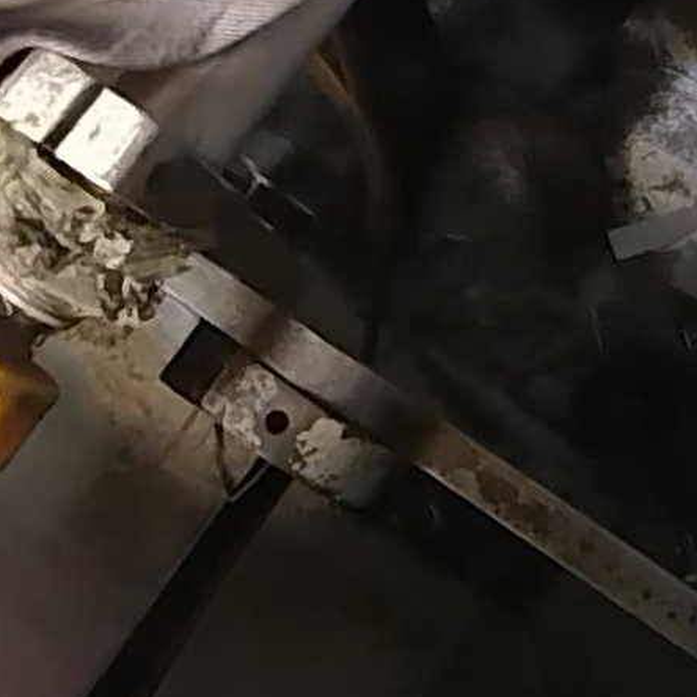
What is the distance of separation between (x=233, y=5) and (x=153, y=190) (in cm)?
5.2

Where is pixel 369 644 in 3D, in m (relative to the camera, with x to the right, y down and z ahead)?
(0.009, 0.102, 0.355)

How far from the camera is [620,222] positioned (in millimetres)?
1155

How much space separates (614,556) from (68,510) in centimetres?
18.3

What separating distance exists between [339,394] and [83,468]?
3.80 inches

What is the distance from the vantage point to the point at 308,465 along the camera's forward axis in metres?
0.32

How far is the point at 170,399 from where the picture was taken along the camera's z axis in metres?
0.36

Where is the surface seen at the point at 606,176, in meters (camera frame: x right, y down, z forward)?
(0.312, -0.208, 1.157)

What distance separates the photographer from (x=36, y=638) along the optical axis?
0.35m

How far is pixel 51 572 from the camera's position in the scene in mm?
357

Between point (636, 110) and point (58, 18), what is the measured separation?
1.04 metres

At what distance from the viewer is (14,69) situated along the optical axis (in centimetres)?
25.7

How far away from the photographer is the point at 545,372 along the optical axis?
1.14 metres

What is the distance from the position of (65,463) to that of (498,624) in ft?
0.52

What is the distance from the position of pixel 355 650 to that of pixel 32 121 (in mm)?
204

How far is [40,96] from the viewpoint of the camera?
253 millimetres

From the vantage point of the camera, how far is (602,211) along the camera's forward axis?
1151mm

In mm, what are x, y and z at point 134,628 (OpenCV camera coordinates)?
(-67, 91, 350)
